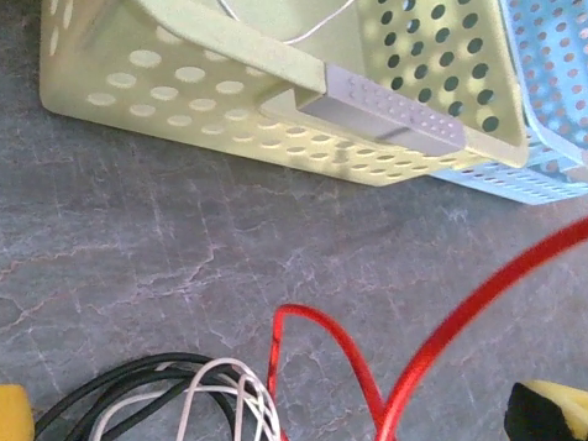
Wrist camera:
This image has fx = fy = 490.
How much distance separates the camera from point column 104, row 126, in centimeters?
18.1 centimeters.
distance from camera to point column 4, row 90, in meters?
0.159 meters.
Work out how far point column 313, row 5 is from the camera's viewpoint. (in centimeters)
28.5 centimeters.
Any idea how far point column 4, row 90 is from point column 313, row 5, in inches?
7.3 inches.
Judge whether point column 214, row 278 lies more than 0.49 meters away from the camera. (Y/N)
N.
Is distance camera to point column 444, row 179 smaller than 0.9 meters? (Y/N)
Y.
